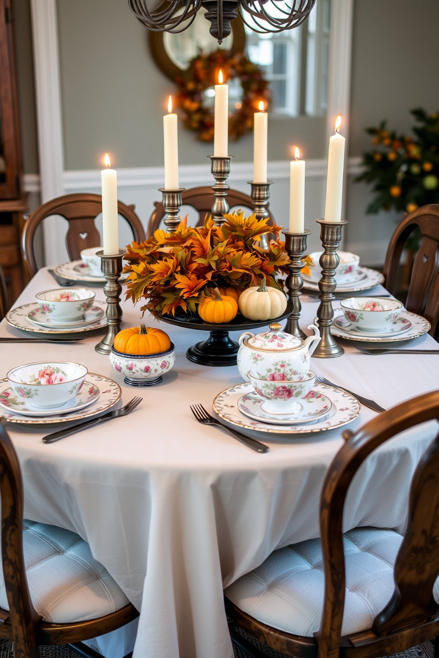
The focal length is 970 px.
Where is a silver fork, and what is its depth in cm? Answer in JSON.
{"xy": [93, 421], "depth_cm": 179.2}
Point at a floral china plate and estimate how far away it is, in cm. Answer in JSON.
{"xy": [319, 424], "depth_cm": 174.7}
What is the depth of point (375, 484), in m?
1.760
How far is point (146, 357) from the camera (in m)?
1.924
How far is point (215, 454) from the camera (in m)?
1.685
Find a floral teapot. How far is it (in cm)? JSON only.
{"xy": [275, 354], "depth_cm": 178.7}
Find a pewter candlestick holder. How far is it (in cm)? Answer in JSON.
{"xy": [328, 287], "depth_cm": 214.8}
